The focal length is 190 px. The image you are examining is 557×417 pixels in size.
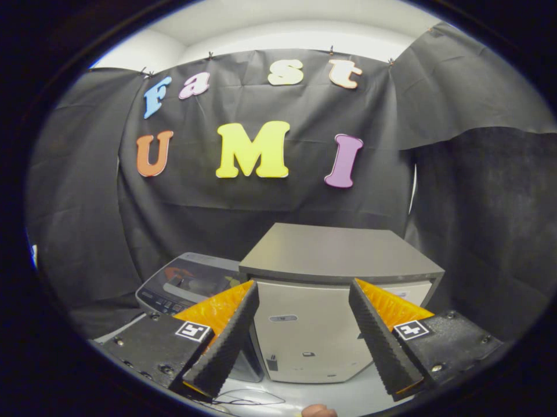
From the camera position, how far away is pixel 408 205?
2.334 ft

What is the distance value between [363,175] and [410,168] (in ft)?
0.77

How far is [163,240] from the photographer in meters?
0.91

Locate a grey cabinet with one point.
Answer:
(334, 255)

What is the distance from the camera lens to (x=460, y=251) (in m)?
0.42

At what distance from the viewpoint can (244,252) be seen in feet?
2.82

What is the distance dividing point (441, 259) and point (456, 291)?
17.1cm

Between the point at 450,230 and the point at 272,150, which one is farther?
the point at 272,150

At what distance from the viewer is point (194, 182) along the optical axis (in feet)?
2.82

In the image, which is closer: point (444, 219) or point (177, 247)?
point (444, 219)

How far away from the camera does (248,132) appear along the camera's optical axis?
795mm

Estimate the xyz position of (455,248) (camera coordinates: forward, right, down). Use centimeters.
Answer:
(45.2, 63.8, 16.4)

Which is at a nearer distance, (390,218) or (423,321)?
(423,321)

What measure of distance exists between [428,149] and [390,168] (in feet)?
0.70

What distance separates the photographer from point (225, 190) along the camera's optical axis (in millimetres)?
844

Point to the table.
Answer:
[346,397]

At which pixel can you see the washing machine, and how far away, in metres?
(189, 284), 0.589 metres

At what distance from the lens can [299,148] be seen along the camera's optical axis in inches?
30.62

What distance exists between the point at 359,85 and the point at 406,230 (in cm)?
86.3

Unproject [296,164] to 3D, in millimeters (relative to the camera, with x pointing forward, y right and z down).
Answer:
(790, 72, -218)
